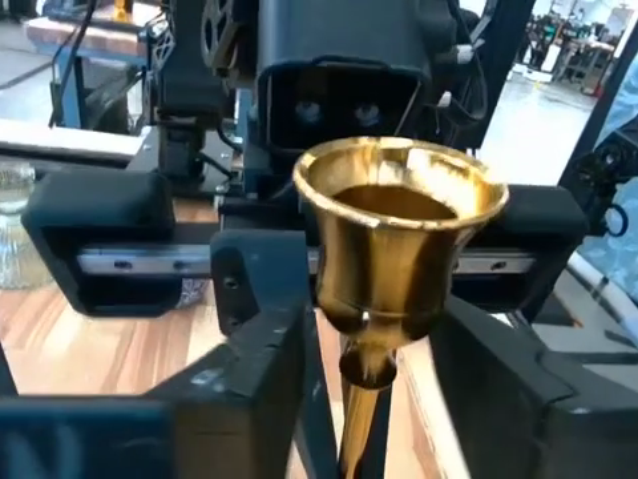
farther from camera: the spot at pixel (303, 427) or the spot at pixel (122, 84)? the spot at pixel (122, 84)
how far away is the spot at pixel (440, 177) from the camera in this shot 9.2 cm
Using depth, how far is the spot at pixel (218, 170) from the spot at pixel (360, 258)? 50.7 cm
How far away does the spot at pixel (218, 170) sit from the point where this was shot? 55.5 cm
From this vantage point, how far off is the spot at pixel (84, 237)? 14.5 cm
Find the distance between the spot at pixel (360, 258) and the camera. 7.4 cm
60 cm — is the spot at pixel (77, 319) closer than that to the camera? yes
